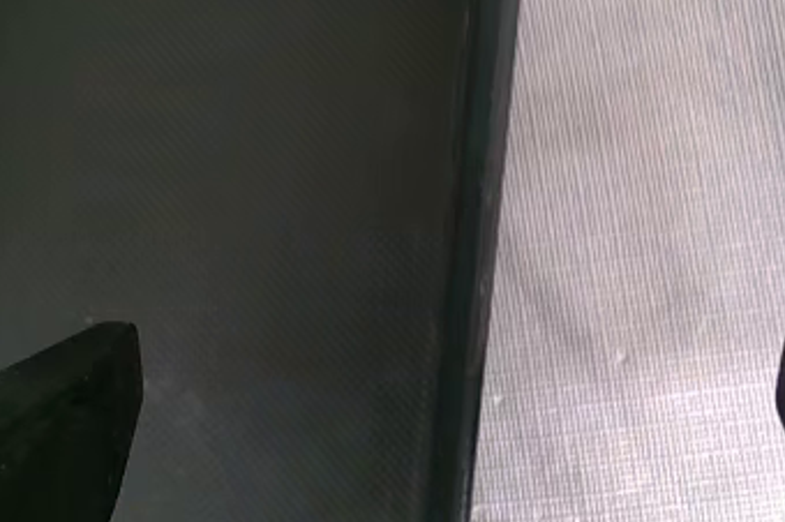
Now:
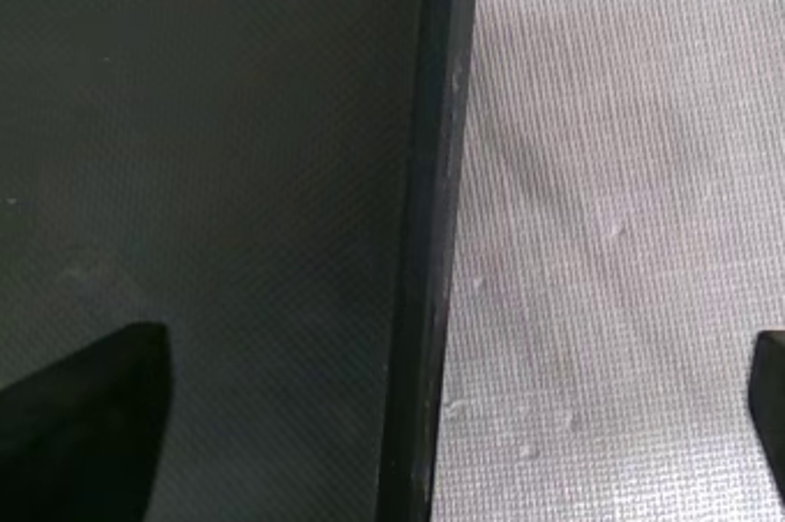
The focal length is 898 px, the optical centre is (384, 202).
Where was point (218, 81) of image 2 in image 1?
[271, 217]
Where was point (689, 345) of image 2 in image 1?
[684, 461]
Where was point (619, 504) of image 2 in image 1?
out of view
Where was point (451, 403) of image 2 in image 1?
[474, 506]
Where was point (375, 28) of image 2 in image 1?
[410, 173]
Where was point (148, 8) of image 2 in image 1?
[211, 149]
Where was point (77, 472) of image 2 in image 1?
on the gripper
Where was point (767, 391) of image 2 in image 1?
on the gripper
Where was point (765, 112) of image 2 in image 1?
[754, 254]
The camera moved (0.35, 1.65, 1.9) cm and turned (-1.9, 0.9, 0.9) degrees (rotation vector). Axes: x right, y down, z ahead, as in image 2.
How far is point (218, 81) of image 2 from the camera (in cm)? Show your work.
Same point in image 1: (271, 217)
Lens distortion: small
With the camera's turn undone = (271, 217) rotated by (1.9, -0.9, -0.9) degrees = (257, 189)
Shift in y = 189 - 81 = 108 px
Pixels from centre = 189 - 202 = -13 px
Depth = (focal length × move down - pixels from centre × move ahead) / shift = (898 × 1.65 - (-13) × 1.9) / 108 = (1481.7 - (-24.7)) / 108 = 1506.4 / 108 = 13.9 cm
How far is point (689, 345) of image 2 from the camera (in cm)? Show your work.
Same point in image 1: (684, 461)
Lens distortion: small
With the camera's turn undone = (684, 461) rotated by (1.9, -0.9, -0.9) degrees = (670, 423)
Shift in y = 423 - 345 = 78 px
Pixels from centre = 423 - 202 = 221 px
Depth = (focal length × move down - pixels from centre × move ahead) / shift = (898 × 1.65 - 221 × 1.9) / 78 = (1481.7 - 419.9) / 78 = 1061.8 / 78 = 13.6 cm
